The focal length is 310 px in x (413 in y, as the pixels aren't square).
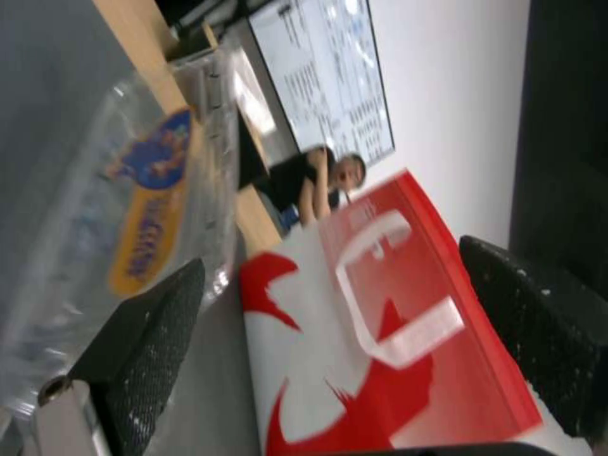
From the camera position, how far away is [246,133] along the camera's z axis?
1.918 ft

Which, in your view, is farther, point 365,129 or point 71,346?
point 365,129

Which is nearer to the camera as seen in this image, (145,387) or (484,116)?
(145,387)

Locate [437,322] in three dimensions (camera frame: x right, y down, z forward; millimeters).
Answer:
(133, 67, 302)

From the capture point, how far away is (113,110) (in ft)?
0.996

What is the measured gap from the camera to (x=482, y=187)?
3.429 meters

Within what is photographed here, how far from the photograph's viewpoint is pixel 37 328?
0.563 feet

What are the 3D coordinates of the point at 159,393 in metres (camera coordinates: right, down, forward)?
(-0.040, 0.034, 0.086)

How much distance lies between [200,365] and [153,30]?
43.0 cm

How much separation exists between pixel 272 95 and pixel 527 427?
112.45 inches

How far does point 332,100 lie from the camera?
2.809m

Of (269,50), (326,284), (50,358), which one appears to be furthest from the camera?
(269,50)

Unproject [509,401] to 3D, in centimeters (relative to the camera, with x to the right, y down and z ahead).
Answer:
(19.9, 12.2, 29.2)

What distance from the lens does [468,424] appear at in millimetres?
296

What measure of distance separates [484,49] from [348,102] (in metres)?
1.288

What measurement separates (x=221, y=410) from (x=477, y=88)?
3346mm

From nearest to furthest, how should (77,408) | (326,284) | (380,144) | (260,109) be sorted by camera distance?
(77,408) → (326,284) → (260,109) → (380,144)

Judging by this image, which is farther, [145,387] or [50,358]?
[50,358]

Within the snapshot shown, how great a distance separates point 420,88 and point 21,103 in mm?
3084

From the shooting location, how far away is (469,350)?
0.311 meters

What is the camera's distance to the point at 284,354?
1.265 ft

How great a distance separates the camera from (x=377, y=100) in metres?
2.848

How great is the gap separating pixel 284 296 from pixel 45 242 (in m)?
0.271
